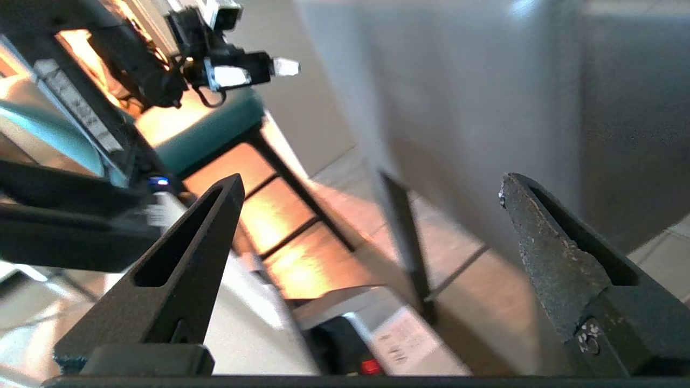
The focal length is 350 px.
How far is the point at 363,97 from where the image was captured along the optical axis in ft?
1.304

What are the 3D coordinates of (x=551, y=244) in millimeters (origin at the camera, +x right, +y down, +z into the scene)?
(54, 13, 91)

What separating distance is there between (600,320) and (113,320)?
0.098 meters

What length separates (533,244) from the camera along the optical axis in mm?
102

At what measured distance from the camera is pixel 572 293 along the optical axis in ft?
0.266

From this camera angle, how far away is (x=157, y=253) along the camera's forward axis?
0.086m

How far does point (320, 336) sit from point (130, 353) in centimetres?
70.1

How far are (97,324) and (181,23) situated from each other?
1.822 feet

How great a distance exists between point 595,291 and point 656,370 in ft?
0.054

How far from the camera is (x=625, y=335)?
6.4cm

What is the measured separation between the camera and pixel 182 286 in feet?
0.257

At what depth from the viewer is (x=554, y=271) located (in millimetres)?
90

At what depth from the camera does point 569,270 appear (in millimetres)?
82

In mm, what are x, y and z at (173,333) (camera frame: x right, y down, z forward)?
(-37, 30, 74)

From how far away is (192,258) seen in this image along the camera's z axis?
8.5 centimetres

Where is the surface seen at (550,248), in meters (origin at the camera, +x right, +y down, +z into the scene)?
(0.054, 0.014, 0.092)
